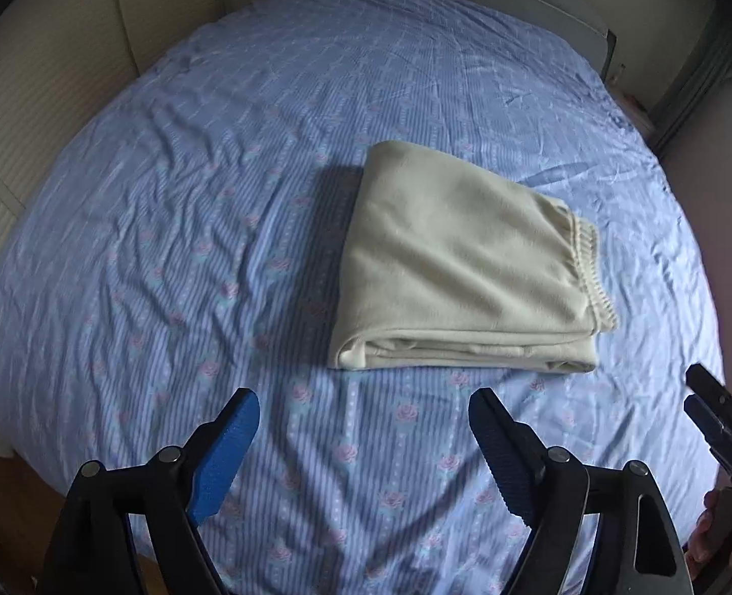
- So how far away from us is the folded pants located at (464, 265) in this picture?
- About 29.8 centimetres from the camera.
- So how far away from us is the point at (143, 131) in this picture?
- About 41.1 centimetres from the camera.
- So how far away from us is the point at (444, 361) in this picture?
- About 29.7 centimetres from the camera.
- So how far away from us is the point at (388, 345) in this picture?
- About 28.6 centimetres from the camera.
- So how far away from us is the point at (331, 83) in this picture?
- About 47.5 centimetres from the camera.
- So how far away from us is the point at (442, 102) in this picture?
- About 48.7 centimetres from the camera.
